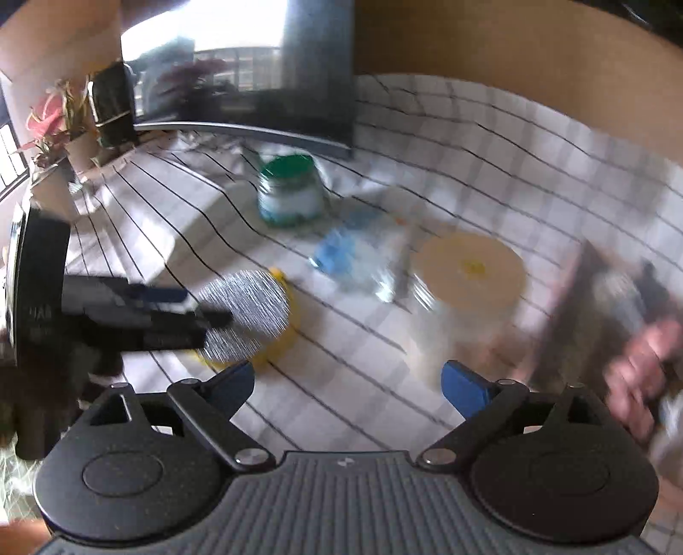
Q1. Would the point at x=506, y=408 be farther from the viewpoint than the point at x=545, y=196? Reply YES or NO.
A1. NO

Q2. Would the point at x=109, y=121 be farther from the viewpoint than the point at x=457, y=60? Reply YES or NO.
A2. YES

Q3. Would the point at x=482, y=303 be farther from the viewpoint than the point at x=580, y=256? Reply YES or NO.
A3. NO

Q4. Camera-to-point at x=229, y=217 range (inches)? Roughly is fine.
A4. 15 inches or so.

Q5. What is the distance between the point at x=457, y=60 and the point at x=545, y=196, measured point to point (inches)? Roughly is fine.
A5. Estimated: 8 inches.

